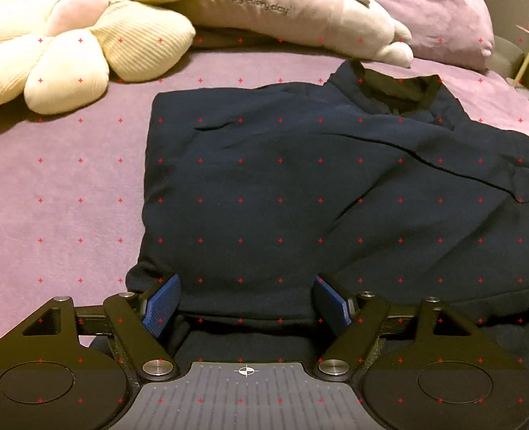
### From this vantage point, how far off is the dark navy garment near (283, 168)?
17.3cm

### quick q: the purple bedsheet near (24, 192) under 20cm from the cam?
No

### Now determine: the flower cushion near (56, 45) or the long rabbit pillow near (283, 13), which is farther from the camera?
The long rabbit pillow

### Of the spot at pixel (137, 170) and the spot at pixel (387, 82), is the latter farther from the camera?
Yes

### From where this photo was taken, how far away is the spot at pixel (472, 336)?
6.5cm

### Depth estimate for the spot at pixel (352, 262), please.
15.2cm

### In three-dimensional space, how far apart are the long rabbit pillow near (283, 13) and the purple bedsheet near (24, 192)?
47.4cm

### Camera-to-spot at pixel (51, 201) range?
23.3cm

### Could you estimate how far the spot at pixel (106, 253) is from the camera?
20.1cm

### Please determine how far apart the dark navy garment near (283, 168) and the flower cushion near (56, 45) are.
45.3cm

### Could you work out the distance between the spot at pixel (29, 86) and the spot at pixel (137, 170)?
27.0cm

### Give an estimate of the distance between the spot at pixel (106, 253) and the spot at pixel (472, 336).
22.5cm

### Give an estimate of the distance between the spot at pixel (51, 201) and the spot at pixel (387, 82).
42.1cm

